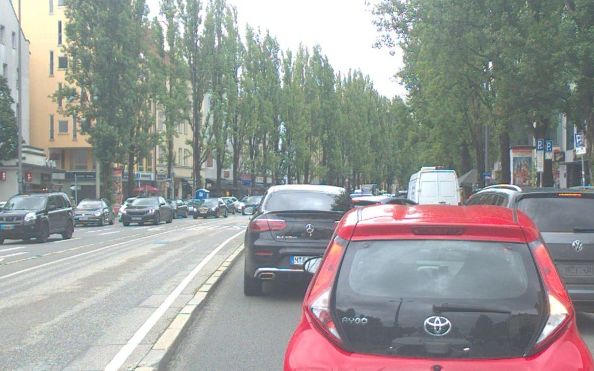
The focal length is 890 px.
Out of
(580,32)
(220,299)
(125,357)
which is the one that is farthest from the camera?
(580,32)

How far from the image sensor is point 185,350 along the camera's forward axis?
342 inches

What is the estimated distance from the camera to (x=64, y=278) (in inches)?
581

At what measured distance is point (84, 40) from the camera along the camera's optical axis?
7380 centimetres

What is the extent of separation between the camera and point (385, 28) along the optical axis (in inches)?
1258

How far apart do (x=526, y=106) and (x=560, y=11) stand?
11.4ft

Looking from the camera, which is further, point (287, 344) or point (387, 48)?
point (387, 48)

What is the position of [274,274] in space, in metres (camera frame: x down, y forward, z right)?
(1.16, 12.30, -0.32)

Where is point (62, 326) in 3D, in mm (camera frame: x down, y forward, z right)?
(1434, 9578, -2494)

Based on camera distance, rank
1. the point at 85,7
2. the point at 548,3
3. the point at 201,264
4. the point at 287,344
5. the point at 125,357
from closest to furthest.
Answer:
the point at 125,357 < the point at 287,344 < the point at 201,264 < the point at 548,3 < the point at 85,7

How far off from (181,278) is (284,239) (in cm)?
307

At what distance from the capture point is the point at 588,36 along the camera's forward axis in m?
27.5

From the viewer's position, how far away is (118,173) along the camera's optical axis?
7772cm

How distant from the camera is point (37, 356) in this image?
800 centimetres

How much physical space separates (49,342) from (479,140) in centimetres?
4674

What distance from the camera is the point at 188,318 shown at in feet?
33.8

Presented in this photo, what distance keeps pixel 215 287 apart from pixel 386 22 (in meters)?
20.2

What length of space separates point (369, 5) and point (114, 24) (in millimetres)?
48643

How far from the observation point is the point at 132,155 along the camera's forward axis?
3168 inches

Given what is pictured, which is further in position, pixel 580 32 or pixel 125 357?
pixel 580 32

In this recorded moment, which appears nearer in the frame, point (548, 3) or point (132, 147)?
point (548, 3)

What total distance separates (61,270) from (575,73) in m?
17.6

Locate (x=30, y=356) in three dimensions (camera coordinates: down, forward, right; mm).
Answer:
(1438, 7947, -2347)
